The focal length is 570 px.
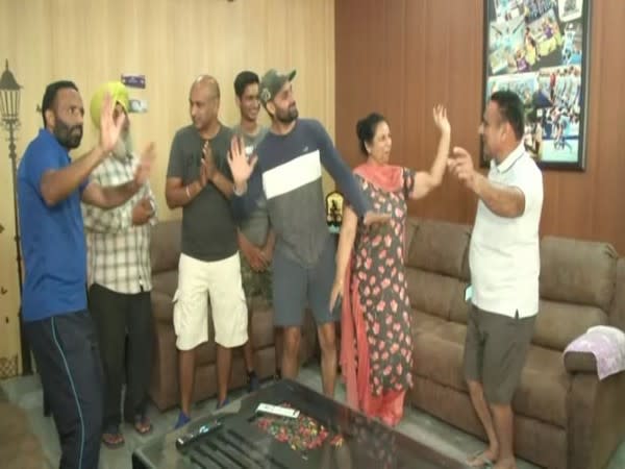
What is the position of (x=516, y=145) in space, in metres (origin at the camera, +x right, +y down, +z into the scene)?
(0.81, -0.35, 2.26)

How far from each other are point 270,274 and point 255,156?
89 cm

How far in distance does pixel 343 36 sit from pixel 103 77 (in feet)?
6.27

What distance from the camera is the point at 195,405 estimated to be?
3088 mm

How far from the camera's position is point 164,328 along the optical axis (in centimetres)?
294

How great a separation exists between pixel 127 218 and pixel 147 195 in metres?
0.18

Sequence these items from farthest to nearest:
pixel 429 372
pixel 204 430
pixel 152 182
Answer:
pixel 152 182, pixel 429 372, pixel 204 430

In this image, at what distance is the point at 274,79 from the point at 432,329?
1.59 metres

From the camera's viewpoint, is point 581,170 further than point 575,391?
Yes

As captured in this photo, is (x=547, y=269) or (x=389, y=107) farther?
(x=389, y=107)

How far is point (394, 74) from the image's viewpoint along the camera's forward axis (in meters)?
4.01

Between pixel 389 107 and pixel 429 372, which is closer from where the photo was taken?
pixel 429 372

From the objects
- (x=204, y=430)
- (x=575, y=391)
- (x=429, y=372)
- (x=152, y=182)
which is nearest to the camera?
(x=204, y=430)

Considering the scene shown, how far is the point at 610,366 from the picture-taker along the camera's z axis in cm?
227

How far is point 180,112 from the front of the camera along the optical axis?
3850mm

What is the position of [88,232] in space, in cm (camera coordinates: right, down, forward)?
(-102, -1, 258)

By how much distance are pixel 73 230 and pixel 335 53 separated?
314 cm

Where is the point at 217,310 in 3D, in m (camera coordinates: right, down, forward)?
(-0.47, 0.37, 2.80)

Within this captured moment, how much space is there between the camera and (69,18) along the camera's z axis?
3.38m

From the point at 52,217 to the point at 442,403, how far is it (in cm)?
200

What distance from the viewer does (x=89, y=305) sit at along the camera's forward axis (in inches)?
103

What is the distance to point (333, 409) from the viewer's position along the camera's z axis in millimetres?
2043

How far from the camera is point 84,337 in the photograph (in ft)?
6.61
